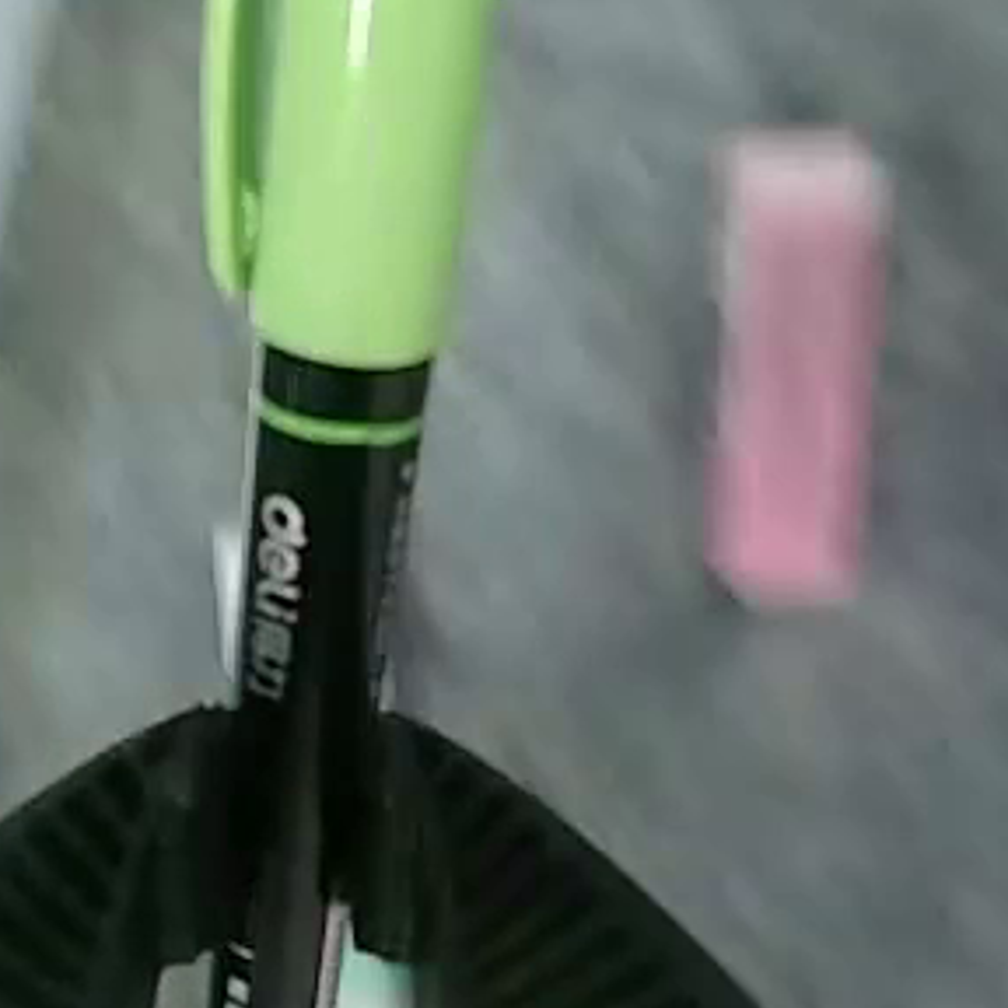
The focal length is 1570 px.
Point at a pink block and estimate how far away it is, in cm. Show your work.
Location: (796, 365)
Opposite edges: (787, 607), (802, 132)
Size in pixels = √((802 - 787)² + (607 - 132)²) = 475 px
Physical size ≈ 6.5 cm
Distance = focal length × physical size / size in pixels = 1570 × 6.5 / 475 = 21.5 cm
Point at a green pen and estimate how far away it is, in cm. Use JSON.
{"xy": [351, 57], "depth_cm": 10.0}
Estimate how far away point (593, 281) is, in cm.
20.9
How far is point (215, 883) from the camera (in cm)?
12.6
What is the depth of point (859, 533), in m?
0.221
